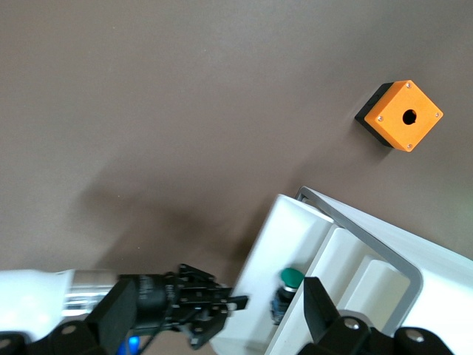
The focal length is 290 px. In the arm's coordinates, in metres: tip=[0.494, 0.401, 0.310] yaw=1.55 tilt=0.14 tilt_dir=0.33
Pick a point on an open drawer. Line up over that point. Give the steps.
Open drawer: pixel (332, 255)
Where the gripper would land: (219, 168)
Gap right in the image: about 0.129 m
Gap up in the image: about -0.071 m
Image right, in the arm's axes = (cos(yaw), sin(yaw)) = (cos(1.55), sin(1.55)) = (0.021, 1.000)
Image up, in the arm's axes = (-sin(yaw), cos(yaw)) = (-1.000, 0.021)
Move = gap right * image right + gap up * image up = 0.129 * (0.021, 1.000) + (-0.071) * (-1.000, 0.021) = (0.074, 0.128) m
Target = tip + move = (0.494, 0.401) + (0.074, 0.128) = (0.568, 0.529) m
Length of the move = sqrt(0.074^2 + 0.128^2) = 0.148 m
Already lined up (within 0.02 m)? 0.148 >= 0.02, so no
